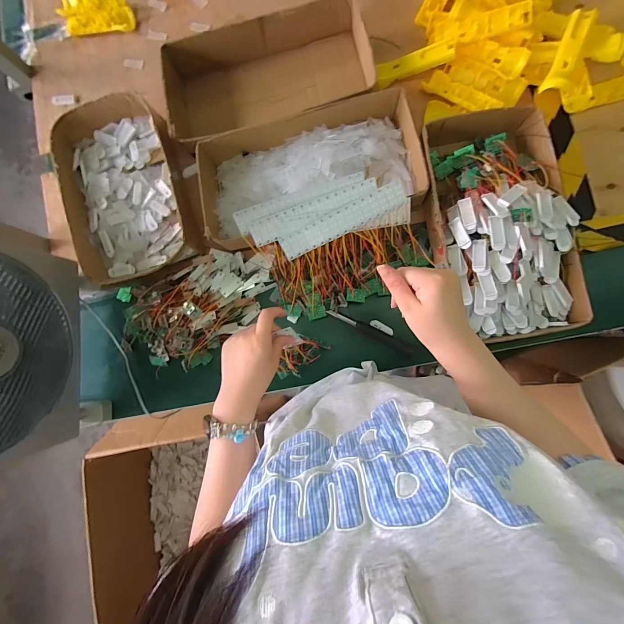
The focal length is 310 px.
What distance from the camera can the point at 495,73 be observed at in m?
0.617

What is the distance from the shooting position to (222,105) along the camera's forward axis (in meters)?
0.715

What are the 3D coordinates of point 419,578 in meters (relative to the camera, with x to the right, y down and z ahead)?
(0.056, 0.139, 0.161)

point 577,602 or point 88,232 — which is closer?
point 577,602

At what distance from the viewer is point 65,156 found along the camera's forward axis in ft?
2.143

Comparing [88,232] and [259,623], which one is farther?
[88,232]

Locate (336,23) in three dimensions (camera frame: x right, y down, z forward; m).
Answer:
(0.050, -0.601, 0.644)

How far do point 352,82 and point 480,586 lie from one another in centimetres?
80.9

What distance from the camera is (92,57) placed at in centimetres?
72.9

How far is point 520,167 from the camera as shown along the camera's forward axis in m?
0.556

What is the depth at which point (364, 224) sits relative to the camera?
0.564m

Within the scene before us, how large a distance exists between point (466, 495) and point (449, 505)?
1.2cm

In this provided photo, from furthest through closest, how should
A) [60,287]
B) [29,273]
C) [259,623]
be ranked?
[60,287] > [29,273] > [259,623]

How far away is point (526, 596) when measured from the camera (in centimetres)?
14.8

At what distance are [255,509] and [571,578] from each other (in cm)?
18.0

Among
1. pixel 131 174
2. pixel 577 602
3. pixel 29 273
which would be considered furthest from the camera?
pixel 131 174

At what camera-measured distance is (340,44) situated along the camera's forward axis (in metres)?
0.669

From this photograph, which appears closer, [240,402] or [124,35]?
[240,402]

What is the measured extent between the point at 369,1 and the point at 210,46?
37.2 centimetres

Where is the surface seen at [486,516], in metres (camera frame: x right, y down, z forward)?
(0.101, 0.118, 0.178)

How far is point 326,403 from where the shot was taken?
0.345m

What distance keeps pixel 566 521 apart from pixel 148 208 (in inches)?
30.69

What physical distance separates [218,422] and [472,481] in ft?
0.873
